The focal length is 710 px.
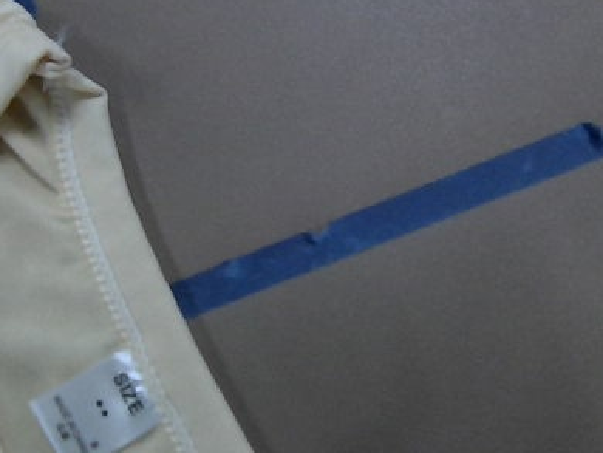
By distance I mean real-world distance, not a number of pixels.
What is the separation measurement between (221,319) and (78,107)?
0.230 feet

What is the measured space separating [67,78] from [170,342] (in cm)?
7.6

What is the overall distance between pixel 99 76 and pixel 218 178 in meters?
0.046

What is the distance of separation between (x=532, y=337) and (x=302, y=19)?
0.332 ft

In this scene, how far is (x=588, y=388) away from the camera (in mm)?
167

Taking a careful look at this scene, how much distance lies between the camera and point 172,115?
0.627ft

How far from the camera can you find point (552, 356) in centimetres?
16.9

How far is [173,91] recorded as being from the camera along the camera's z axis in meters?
0.192

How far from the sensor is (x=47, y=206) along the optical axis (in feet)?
0.619

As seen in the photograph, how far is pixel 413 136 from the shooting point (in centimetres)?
18.3

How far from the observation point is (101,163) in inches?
7.41

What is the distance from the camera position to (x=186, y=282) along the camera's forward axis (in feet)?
0.598

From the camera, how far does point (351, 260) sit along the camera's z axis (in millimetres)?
179

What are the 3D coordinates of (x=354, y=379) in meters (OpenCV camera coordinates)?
(0.013, 0.037, 0.173)

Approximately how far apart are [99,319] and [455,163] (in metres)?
0.098

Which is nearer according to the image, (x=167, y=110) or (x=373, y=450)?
(x=373, y=450)

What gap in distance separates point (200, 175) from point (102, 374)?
0.056m

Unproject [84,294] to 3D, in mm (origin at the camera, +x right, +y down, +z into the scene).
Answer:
(-55, 17, 182)

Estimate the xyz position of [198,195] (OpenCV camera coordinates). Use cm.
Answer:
(-2.7, -0.8, 18.6)

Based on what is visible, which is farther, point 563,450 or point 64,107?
point 64,107
